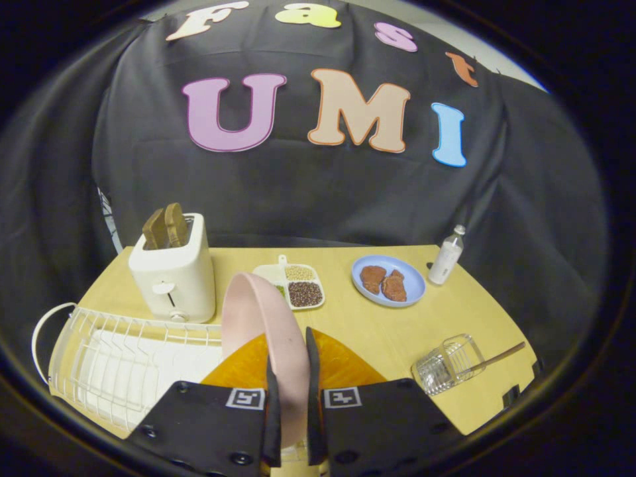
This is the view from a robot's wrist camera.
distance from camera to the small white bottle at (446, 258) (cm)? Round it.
Approximately 52 centimetres.

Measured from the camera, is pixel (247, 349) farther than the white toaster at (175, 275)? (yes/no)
No

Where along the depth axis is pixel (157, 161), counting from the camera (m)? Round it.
It's 0.52 metres away.

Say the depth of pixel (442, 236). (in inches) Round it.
I'd say 34 inches.

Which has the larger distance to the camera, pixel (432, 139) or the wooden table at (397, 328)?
My answer is pixel (432, 139).

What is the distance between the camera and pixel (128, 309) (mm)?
That's 311 millimetres.

